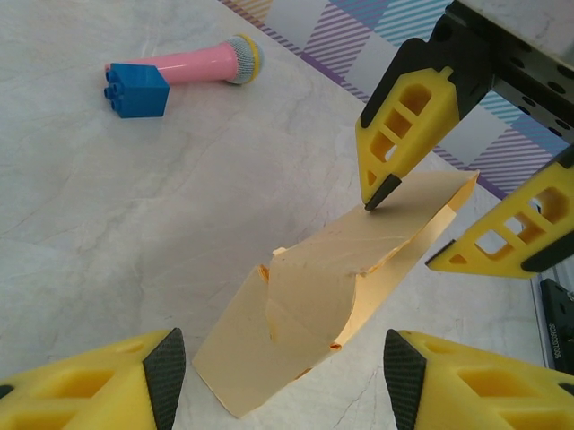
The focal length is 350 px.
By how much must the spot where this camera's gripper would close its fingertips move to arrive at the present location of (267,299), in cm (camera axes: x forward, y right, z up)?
(3.9, -0.6, 0.4)

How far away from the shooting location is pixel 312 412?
207mm

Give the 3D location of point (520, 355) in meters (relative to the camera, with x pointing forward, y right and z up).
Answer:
(0.322, 0.220, -0.129)

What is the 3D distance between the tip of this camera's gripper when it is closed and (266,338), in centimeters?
5.1

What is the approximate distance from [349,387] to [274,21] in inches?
23.72

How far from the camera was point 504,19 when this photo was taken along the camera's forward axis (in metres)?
0.11

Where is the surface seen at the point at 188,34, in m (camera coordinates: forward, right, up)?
(0.444, -0.118, 0.231)

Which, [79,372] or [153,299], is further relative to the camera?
[153,299]

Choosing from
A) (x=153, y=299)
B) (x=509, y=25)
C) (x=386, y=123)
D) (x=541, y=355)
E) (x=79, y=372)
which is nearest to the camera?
(x=79, y=372)

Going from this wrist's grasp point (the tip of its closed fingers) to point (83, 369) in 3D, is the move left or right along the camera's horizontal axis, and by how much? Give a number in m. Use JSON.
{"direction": "left", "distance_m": 0.040}

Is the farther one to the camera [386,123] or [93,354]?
[386,123]

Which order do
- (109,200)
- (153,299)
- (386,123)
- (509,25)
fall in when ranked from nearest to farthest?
(509,25) < (386,123) < (153,299) < (109,200)

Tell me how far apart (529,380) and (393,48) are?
59.7cm

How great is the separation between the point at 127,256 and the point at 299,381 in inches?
5.19

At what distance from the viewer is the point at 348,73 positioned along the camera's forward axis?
0.61 meters

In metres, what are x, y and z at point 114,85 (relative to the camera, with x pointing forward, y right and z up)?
(0.280, -0.134, 0.105)

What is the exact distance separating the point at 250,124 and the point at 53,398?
33.9 centimetres

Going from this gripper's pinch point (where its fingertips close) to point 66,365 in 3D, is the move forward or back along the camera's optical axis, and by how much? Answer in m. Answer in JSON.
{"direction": "back", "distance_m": 0.023}

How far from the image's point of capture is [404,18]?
53.6 centimetres

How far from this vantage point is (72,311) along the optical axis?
18.6 centimetres

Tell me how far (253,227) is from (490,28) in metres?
0.20

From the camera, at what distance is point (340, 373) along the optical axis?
23.2 centimetres

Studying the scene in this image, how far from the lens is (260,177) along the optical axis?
32.5 cm

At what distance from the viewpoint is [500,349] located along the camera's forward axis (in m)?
0.32

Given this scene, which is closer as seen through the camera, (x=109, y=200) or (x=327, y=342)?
(x=327, y=342)

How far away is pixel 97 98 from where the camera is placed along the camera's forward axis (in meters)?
0.30

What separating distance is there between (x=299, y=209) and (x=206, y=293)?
0.13 m
